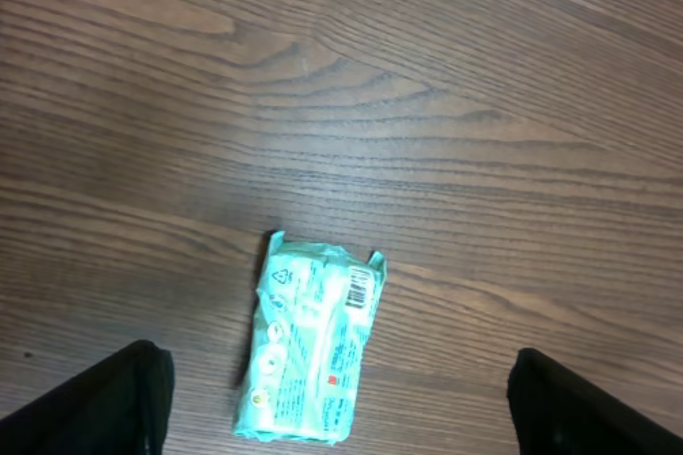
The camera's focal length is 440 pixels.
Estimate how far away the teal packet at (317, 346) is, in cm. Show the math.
Actual size: about 6.7 cm
Edges: (254, 333), (361, 355)
Size in the image = sqrt((361 - 254)^2 + (355 - 333)^2) = 109 px
Depth = focal length * actual size / size in the image = 440 * 6.7 / 109 = 27.0 cm
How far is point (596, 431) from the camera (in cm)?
6.5
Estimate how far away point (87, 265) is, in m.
0.259
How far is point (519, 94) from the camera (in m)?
0.311
